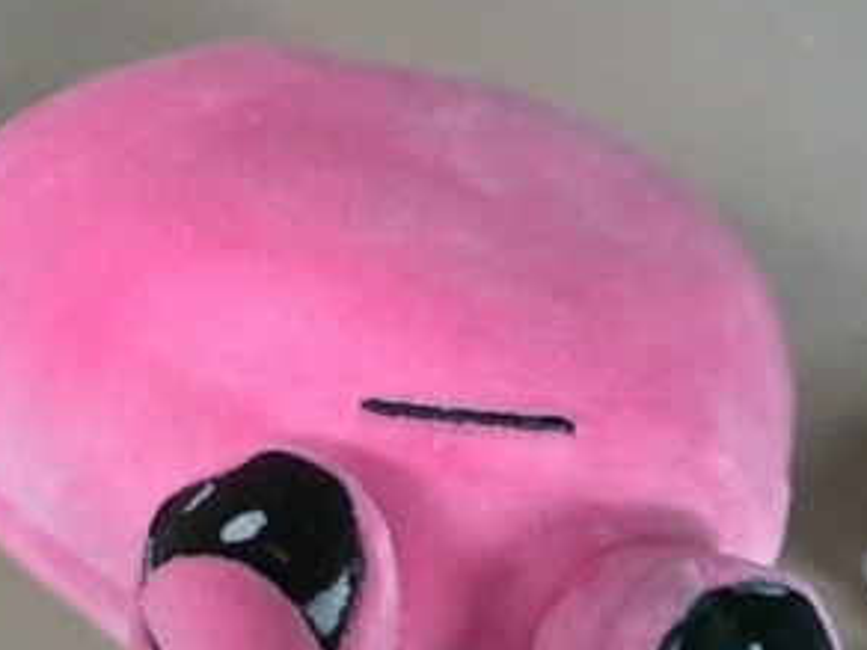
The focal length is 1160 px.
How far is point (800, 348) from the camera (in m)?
0.54
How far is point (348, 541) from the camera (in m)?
0.18
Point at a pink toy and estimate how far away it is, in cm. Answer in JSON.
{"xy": [328, 366], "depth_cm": 21.2}
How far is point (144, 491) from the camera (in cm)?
20.9
